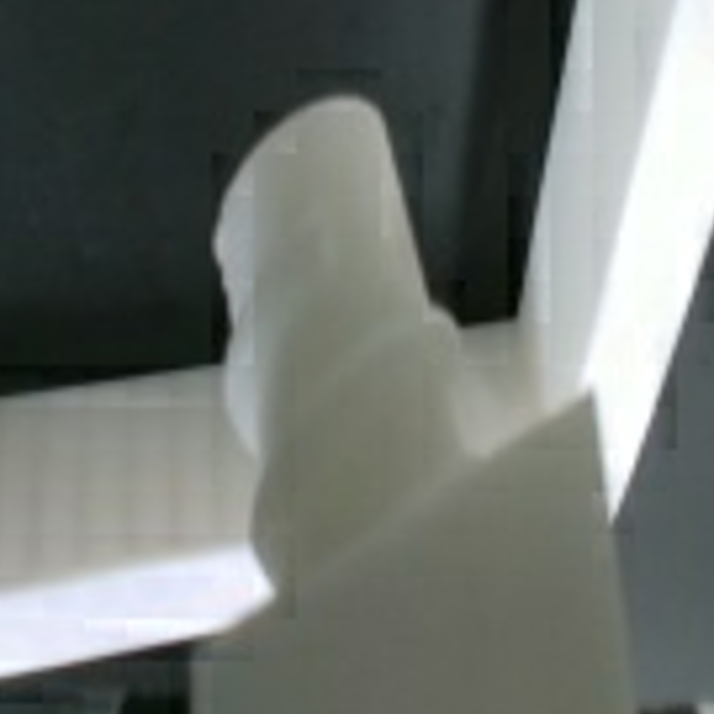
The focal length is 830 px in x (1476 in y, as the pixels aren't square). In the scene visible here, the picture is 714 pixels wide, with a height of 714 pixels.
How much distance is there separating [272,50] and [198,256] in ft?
0.119

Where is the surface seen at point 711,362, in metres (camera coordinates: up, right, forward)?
(-0.001, 0.103, 0.245)

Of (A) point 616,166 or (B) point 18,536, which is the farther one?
(B) point 18,536

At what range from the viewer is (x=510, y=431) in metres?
0.205

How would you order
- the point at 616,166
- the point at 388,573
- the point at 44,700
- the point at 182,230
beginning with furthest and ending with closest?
the point at 44,700, the point at 182,230, the point at 616,166, the point at 388,573

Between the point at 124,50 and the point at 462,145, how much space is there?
7.4 centimetres

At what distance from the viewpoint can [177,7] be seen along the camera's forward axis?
159 millimetres

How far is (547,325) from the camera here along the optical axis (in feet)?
0.657

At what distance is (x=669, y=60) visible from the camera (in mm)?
144

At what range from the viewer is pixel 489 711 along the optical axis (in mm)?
72

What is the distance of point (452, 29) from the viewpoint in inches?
6.79

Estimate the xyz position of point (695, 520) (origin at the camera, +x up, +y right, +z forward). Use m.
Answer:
(-0.031, 0.115, 0.286)

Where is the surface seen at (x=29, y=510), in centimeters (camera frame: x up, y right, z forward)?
(-1.9, -7.3, 18.7)

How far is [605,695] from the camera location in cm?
7.3

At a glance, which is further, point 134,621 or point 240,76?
point 134,621

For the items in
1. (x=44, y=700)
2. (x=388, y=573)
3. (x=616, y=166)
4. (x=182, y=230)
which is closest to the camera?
(x=388, y=573)

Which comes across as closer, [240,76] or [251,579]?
[240,76]

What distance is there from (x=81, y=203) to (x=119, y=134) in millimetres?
14

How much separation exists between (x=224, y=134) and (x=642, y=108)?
0.083m

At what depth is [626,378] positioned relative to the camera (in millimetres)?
185

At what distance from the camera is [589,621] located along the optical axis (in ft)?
0.241

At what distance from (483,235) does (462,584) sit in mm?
134
